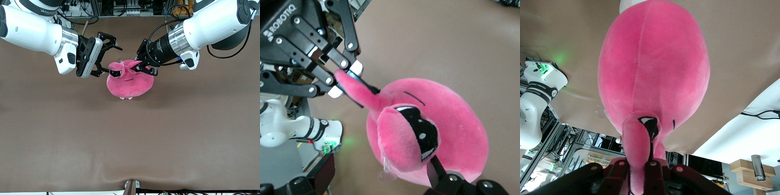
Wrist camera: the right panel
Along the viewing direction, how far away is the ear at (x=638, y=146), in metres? Around 0.123 m
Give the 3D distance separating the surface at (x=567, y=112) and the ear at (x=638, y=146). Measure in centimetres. Around 126.7 cm
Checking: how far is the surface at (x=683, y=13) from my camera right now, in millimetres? Around 172 mm
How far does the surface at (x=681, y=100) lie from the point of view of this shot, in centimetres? Around 16.2 cm
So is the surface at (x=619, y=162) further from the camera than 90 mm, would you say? Yes
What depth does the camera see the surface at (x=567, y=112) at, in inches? Around 47.8 in
